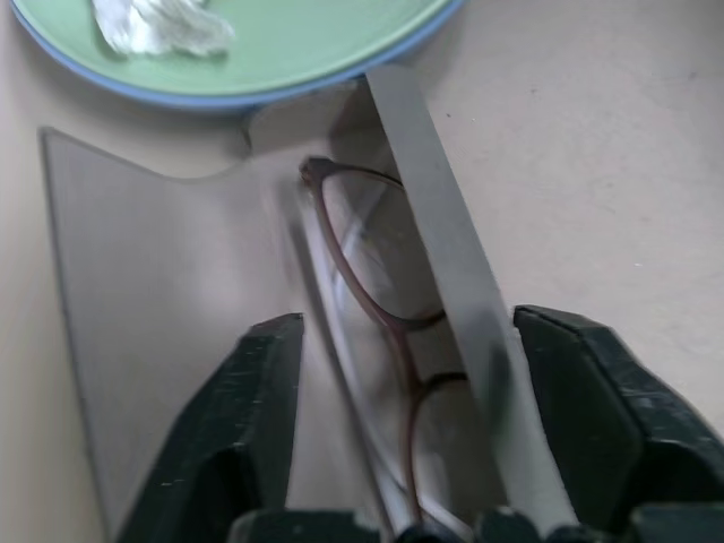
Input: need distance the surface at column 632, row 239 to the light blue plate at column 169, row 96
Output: 15.6 centimetres.
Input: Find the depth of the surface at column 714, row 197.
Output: 14.3 centimetres.
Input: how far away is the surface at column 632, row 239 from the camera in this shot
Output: 14.2 centimetres.
